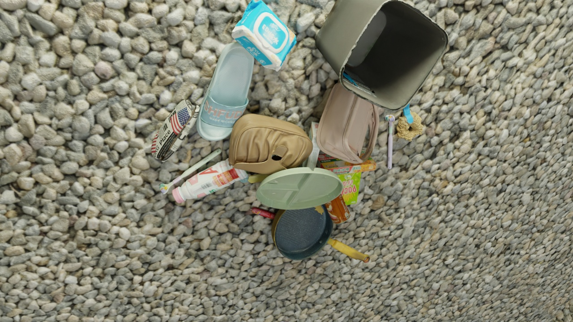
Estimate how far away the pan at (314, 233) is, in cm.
125.6
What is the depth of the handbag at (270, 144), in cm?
100.6
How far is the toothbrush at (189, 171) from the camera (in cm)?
105.9
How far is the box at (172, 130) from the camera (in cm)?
95.9
